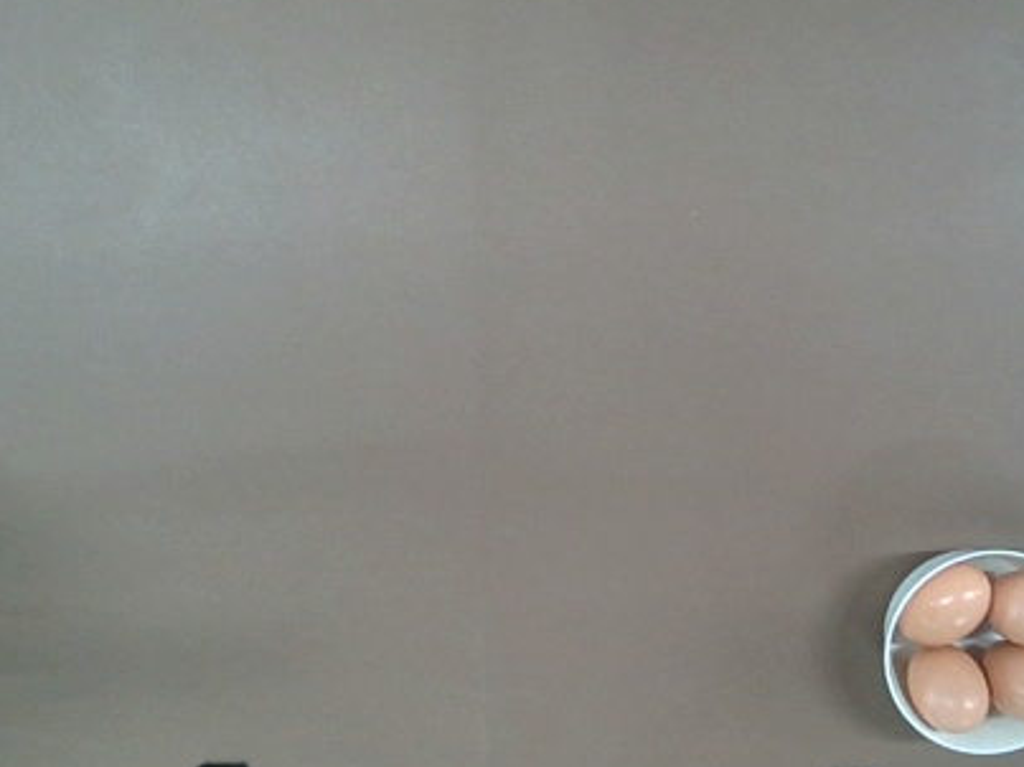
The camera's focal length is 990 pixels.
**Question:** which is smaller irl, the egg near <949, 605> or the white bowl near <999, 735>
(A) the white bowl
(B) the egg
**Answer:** (B) the egg

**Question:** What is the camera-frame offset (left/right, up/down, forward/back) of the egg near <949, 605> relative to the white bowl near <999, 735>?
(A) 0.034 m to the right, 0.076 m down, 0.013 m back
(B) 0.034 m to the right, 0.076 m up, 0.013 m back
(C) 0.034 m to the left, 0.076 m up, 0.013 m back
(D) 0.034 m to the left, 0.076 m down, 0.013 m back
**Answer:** (C) 0.034 m to the left, 0.076 m up, 0.013 m back

